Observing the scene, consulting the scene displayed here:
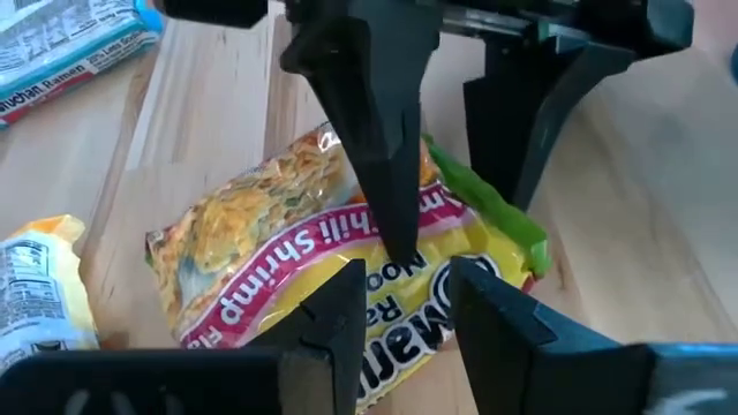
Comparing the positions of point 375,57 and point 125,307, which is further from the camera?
point 125,307

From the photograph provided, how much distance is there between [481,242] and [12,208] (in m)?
0.268

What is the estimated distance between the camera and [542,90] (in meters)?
0.129

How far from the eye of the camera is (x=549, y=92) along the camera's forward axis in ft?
0.419

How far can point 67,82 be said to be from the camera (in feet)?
0.829

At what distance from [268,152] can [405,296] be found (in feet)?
0.393

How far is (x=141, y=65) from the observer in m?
0.262

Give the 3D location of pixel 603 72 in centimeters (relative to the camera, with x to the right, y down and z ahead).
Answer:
(8.0, -4.8, 13.0)

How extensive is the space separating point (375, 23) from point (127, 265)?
0.171 metres

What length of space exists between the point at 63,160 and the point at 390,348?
0.791ft

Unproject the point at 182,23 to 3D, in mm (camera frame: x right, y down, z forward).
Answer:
(-146, -139, 278)

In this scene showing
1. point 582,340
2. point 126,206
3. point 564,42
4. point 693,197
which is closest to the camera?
point 582,340

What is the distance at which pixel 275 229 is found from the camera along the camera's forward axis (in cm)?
13.2

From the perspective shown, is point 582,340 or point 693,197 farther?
point 693,197

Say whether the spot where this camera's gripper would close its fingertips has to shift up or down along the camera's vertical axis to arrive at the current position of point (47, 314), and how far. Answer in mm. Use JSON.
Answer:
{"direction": "down", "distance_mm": 24}

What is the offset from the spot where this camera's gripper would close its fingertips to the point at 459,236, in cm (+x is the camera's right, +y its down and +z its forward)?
(1.8, -0.9, 1.8)

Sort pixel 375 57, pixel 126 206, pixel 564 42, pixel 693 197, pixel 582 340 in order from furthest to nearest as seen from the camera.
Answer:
1. pixel 126 206
2. pixel 693 197
3. pixel 564 42
4. pixel 375 57
5. pixel 582 340

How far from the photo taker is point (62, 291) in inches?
6.21

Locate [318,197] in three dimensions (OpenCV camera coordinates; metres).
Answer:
(-0.021, -0.004, 0.135)

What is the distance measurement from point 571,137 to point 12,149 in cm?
33.9

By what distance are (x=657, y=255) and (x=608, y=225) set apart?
0.064ft

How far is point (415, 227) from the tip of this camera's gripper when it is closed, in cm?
1.7

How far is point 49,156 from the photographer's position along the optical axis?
9.24 inches

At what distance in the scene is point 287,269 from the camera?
125 mm

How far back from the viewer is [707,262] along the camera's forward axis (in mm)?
135

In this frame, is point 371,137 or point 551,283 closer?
point 371,137

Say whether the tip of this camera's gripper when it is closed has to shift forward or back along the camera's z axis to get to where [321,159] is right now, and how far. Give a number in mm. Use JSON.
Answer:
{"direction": "forward", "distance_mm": 33}
